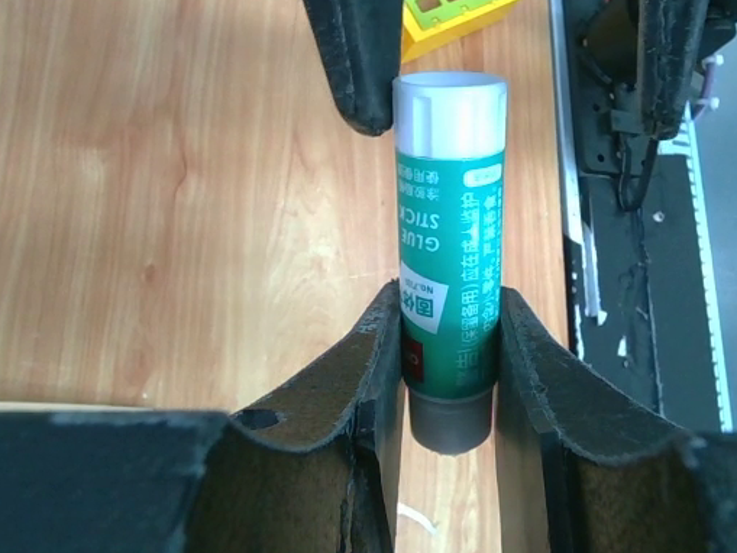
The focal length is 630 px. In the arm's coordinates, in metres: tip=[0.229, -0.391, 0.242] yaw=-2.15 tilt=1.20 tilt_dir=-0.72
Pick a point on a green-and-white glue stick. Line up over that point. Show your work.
Green-and-white glue stick: pixel (449, 113)
Where the gripper would land: (314, 362)
Gap right in the image ≈ -0.021 m (measured parallel to the ground, though from here the point appears right of the landing spot)
Gap up in the image ≈ 0.020 m
Image right, in the arm's axes = (cos(yaw), sin(yaw)) = (cos(-2.15), sin(-2.15)) = (-0.547, -0.837)
Image up, in the arm's axes = (-sin(yaw), cos(yaw)) = (0.837, -0.547)
Move = gap right · image right + gap up · image up = -0.021 · (-0.547, -0.837) + 0.020 · (0.837, -0.547) = (0.028, 0.007) m
Target = tip + move = (0.229, -0.391) + (0.028, 0.007) = (0.257, -0.384) m
Length of the move = √(0.028² + 0.007²) = 0.029 m
Lined up to begin with (within 0.02 m)? 0.029 ≥ 0.02, so no
